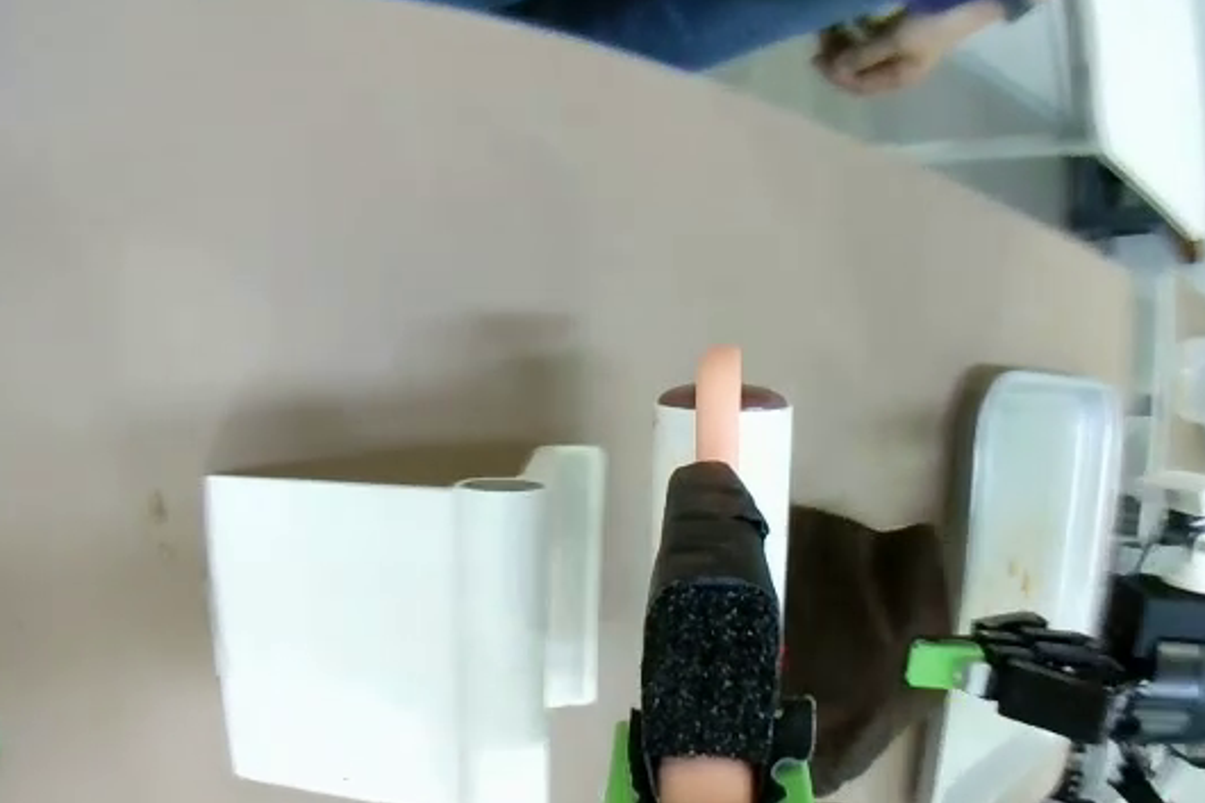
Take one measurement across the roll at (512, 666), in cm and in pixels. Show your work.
Actual span ~ 2.4 cm
Edges: (458, 668), (545, 666)
Apparent span = sqrt((545 - 458)**2 + (668 - 666)**2) = 87 px
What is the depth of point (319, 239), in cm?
24.4
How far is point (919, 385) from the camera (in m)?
0.493
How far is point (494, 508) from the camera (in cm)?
20.7
